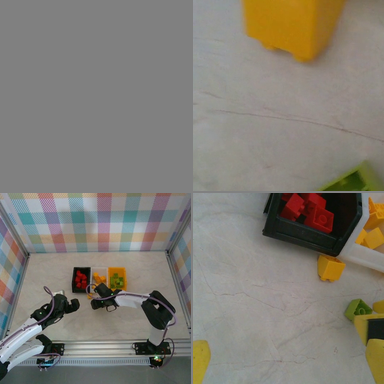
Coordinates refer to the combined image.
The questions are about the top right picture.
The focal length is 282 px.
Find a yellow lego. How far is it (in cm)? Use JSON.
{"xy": [293, 3], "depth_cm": 9.6}
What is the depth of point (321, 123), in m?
0.122
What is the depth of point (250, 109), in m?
0.130
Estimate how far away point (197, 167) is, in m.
0.138
